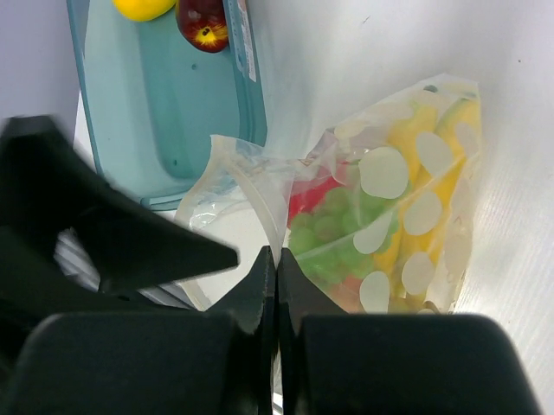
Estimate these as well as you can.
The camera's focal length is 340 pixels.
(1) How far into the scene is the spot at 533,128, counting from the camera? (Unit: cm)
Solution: From the lens, the spot at 533,128 is about 29.1 cm away.
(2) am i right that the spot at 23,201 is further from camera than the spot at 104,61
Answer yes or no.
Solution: no
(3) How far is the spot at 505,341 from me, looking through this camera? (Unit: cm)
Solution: The spot at 505,341 has a depth from the camera of 3.2 cm.
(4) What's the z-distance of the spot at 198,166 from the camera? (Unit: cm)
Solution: As far as I can tell, the spot at 198,166 is 47.0 cm from the camera.
